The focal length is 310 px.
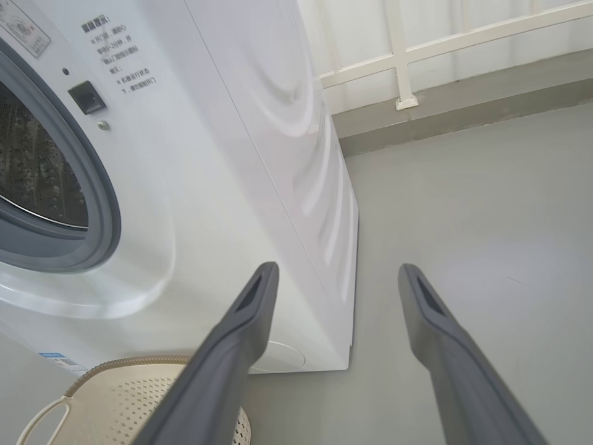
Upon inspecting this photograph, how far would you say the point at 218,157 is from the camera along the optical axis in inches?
8.81

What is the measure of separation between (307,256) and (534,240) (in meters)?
0.411

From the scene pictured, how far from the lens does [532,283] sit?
0.420 metres

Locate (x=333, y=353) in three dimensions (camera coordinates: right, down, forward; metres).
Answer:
(0.048, 0.170, 0.386)

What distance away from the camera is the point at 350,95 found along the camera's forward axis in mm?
955

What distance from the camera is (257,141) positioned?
27.5 centimetres

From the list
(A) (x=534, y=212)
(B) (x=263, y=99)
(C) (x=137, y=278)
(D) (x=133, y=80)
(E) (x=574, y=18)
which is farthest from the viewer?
(E) (x=574, y=18)

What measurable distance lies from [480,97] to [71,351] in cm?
106.1

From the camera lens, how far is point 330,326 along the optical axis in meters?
0.377

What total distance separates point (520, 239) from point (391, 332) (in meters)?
0.279

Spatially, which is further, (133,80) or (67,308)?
(67,308)

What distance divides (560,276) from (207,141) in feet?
1.683

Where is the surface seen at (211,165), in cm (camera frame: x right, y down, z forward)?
(-6.1, -4.1, 22.8)

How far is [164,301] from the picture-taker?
373 mm

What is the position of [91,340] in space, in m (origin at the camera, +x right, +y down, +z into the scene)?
(-0.309, 0.178, 0.480)

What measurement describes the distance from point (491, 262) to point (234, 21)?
0.497m

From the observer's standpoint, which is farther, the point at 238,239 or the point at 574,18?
the point at 574,18

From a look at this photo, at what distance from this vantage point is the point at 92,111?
243 millimetres

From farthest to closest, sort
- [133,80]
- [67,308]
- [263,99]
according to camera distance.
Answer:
1. [67,308]
2. [263,99]
3. [133,80]

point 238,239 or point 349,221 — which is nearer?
point 238,239

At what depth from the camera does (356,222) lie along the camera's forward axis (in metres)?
0.662

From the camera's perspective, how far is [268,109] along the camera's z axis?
0.307 meters

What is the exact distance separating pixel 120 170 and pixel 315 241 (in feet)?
0.710
